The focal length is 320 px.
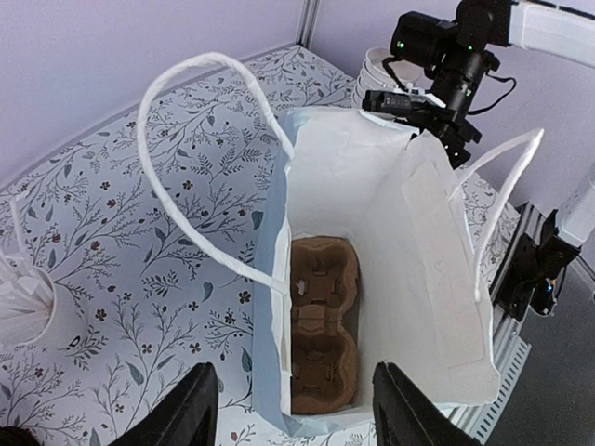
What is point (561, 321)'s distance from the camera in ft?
1.49

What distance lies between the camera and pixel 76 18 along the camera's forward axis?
35.0 centimetres

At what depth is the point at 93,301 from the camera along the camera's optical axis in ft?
1.17

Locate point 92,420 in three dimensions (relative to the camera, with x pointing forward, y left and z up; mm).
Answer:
(279, 248, -247)

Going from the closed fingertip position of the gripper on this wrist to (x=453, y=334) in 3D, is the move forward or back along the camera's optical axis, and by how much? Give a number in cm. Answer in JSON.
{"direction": "forward", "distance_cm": 9.3}

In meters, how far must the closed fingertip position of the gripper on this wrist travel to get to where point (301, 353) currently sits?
0.29

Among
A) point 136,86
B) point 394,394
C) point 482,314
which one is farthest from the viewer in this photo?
point 136,86

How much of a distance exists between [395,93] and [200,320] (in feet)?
1.17

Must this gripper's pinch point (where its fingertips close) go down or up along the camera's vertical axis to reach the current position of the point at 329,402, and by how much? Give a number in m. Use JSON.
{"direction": "down", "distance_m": 0.140}

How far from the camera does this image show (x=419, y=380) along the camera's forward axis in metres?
0.21

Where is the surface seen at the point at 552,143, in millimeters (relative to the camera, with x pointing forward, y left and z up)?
(506, -548, 159)

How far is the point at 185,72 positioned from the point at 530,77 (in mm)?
718

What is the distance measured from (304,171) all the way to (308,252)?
0.491 ft

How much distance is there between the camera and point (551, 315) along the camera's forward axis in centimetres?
45.7

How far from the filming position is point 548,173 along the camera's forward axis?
1.802 feet

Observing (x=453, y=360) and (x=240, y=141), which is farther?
(x=240, y=141)

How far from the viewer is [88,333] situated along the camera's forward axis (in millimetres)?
335

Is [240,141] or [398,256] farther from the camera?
[240,141]

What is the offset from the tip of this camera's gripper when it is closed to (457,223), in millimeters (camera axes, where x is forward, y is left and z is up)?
(103, -111, 48)

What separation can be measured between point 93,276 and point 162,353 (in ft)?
0.48

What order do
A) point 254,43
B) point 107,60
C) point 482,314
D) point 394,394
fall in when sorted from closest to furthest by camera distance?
point 394,394, point 482,314, point 107,60, point 254,43

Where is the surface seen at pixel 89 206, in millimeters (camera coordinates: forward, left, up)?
(427, 322, 19)

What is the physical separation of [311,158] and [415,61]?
0.745ft

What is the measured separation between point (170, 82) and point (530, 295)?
2.755 feet

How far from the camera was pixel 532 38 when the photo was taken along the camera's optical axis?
243 mm

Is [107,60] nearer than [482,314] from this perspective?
No

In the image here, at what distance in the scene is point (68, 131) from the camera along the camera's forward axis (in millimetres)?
483
